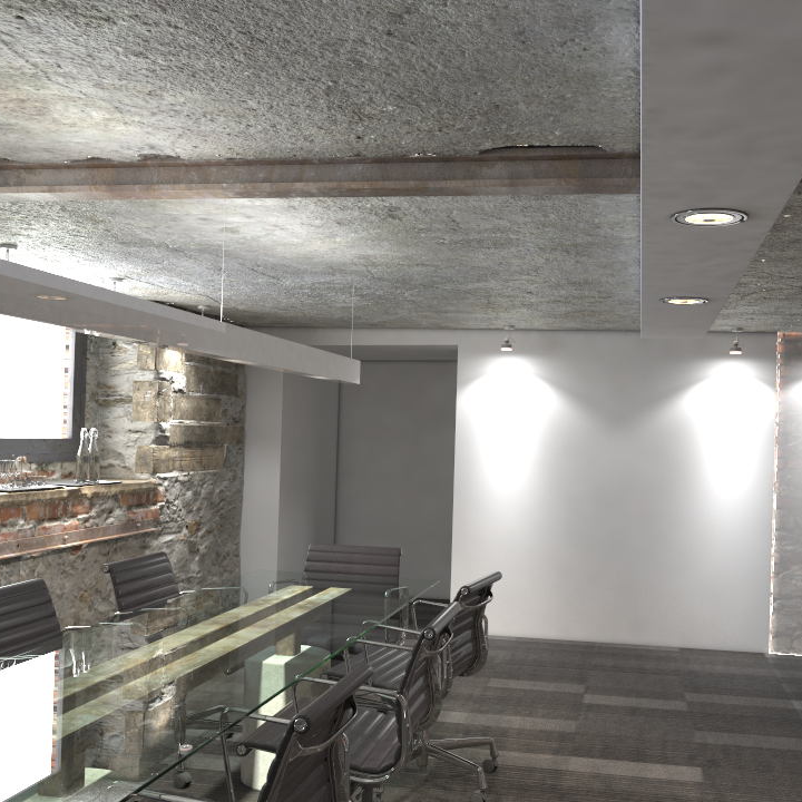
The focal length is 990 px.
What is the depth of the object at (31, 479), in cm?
490.2
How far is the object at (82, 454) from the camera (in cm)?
529.7
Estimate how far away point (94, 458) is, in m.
5.35
